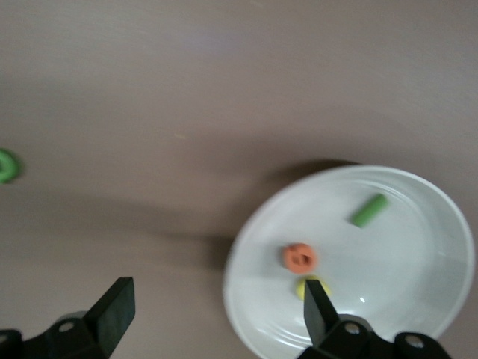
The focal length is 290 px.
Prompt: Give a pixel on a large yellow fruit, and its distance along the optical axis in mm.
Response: I can't spot any large yellow fruit.

